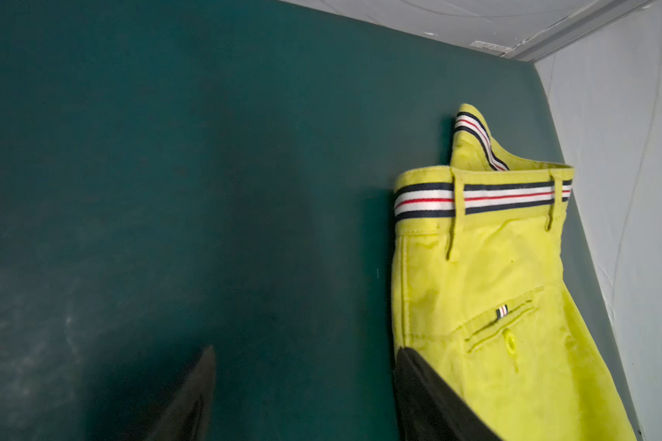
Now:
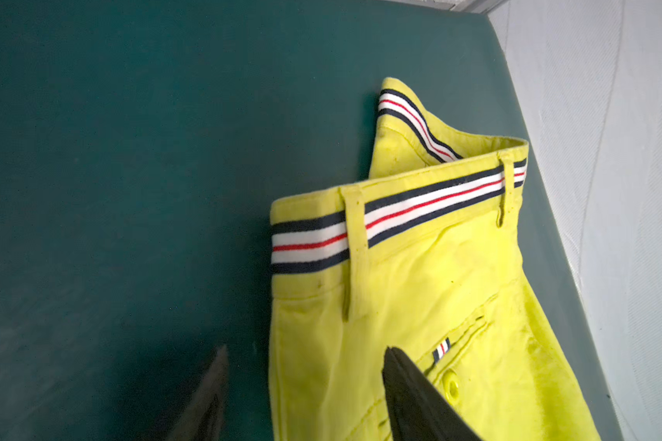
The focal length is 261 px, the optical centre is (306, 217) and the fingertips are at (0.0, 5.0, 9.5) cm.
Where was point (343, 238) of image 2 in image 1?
[452, 202]
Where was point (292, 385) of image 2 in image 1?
[414, 292]
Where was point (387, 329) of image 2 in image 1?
[467, 279]
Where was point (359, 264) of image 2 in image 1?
[459, 222]
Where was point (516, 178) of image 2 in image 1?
[564, 194]
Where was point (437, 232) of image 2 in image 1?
[502, 221]
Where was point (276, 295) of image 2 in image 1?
[402, 234]
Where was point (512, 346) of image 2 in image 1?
[553, 338]
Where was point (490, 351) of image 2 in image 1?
[536, 330]
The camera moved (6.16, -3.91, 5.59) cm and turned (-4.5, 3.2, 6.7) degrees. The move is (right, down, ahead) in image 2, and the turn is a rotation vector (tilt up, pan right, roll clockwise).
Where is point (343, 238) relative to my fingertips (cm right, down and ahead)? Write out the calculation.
Same point in image 1: (452, 202)
Lens distortion: small
Without the rotation = (452, 202) rotated by (4.5, -3.2, -6.7) degrees = (431, 166)
Disparity in x = 431 - 343 = 88 px
Pixels from centre = 431 - 306 = 125 px
Depth = (focal length · move right - pixels from centre · move ahead) / disparity = (261 · 6.16 - 125 · 5.59) / 88 = (1607.76 - 698.75) / 88 = 909.01 / 88 = 10.3 cm
Right of the camera = (x - centre x) · depth / focal length = (343 - 306) · 10.3 / 261 = 1.5 cm
Down from the camera = (y - centre y) · depth / focal length = (238 - 217) · 10.3 / 261 = 0.8 cm
Offset = (right, down, depth) - fingertips = (1.5, 0.8, 10.3) - (0.0, 5.0, 9.5) = (1.5, -4.2, 0.8) cm
Would closing now pinch that exact spot? no
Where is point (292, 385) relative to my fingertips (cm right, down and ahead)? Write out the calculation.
Same point in image 1: (414, 292)
Lens distortion: small
Without the rotation = (414, 292) rotated by (4.5, -3.2, -6.7) degrees = (402, 257)
Disparity in y = 257 - 385 = -128 px
Pixels from centre = 257 - 217 = 40 px
Depth = (focal length · move down - pixels from centre · move ahead) / disparity = (261 · (-3.91) - 40 · 5.59) / (-128) = (-1020.51 - 223.6) / (-128) = -1244.11 / (-128) = 9.7 cm
Right of the camera ≈ -0.5 cm
Down from the camera ≈ 5.9 cm
Offset = (right, down, depth) - fingertips = (-0.5, 5.9, 9.7) - (0.0, 5.0, 9.5) = (-0.5, 0.9, 0.2) cm
Would closing now pinch that exact spot? yes
